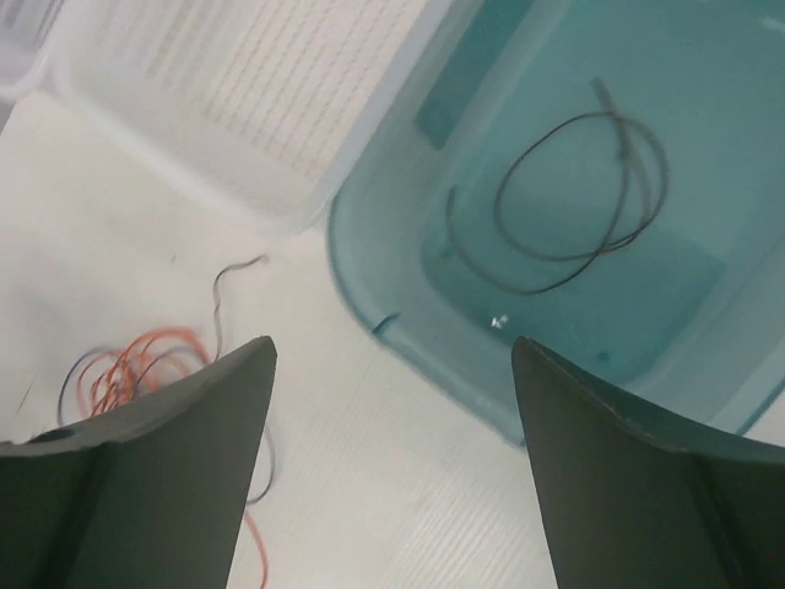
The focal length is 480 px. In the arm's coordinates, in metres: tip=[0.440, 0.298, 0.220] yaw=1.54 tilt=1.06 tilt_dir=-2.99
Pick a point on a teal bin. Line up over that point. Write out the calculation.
Teal bin: at (566, 184)
Spot straight below the gripper: (472, 359)
Offset right in the picture ≈ 0.061 m
Offset up in the picture ≈ 0.124 m
Picture right, in the arm's axes = (cos(yaw), sin(yaw)) = (cos(1.54), sin(1.54)) = (0.031, 1.000)
Picture up, in the arm's axes = (-sin(yaw), cos(yaw)) = (-1.000, 0.031)
Move = offset right × picture right + offset up × picture up = 0.061 × (0.031, 1.000) + 0.124 × (-1.000, 0.031) = (-0.122, 0.065) m
Target = tip + move = (0.440, 0.298) + (-0.122, 0.065) = (0.318, 0.363) m
Distance to move = √((-0.122)² + 0.065²) = 0.138 m
Lined up before the move (within 0.02 m)? 0.138 ≥ 0.02, so no
